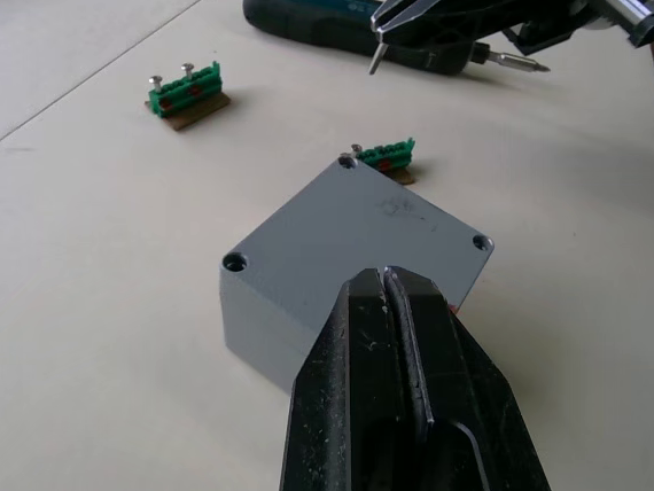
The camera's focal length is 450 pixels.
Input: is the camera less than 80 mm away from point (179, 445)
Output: No
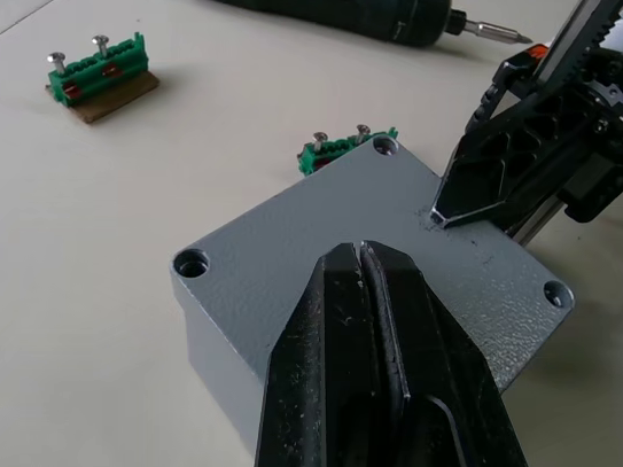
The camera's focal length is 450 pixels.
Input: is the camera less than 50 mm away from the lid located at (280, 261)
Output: No
